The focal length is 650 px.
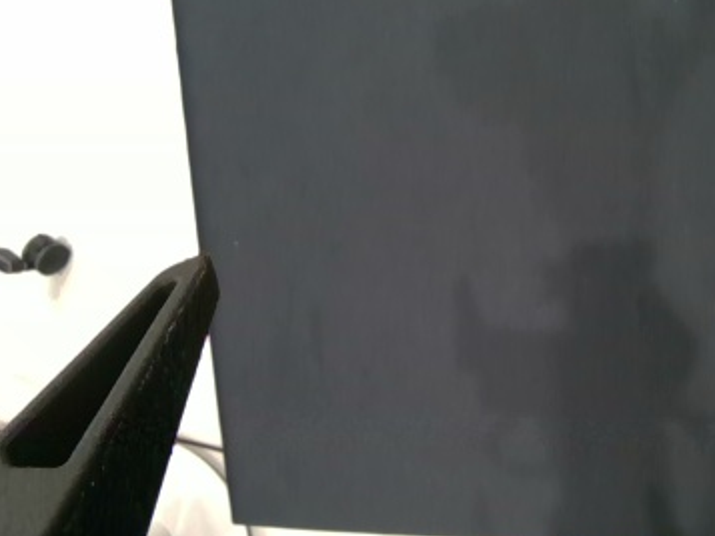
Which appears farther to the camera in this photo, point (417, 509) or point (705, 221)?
point (417, 509)

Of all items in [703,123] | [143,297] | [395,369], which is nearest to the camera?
[143,297]

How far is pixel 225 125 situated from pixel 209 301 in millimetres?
329

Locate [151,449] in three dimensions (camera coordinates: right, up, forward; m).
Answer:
(-0.030, -0.026, 0.096)

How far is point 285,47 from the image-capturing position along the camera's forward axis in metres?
0.413

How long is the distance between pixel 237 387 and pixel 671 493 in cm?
28.0

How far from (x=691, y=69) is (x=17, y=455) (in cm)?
35.6

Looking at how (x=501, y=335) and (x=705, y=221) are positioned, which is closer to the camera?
(x=705, y=221)

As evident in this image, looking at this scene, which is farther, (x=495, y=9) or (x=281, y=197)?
(x=281, y=197)

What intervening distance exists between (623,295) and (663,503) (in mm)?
123

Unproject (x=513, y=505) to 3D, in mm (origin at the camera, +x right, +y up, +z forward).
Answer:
(96, -145, 383)

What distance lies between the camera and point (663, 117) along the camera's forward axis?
0.338 m

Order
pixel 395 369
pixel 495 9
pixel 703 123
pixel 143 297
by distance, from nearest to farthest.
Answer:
pixel 143 297 → pixel 703 123 → pixel 495 9 → pixel 395 369

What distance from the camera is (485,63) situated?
1.213ft

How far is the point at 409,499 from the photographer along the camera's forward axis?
40.6 centimetres

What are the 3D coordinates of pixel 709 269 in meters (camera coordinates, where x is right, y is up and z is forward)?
(0.191, 0.000, 0.335)

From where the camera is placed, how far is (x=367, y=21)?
15.47 inches

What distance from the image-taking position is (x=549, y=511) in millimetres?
376

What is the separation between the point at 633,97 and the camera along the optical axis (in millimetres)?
343

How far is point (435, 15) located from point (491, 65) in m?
0.044

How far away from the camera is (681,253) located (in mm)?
340

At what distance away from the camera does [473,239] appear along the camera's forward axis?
0.380 metres

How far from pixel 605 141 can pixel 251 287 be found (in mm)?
237
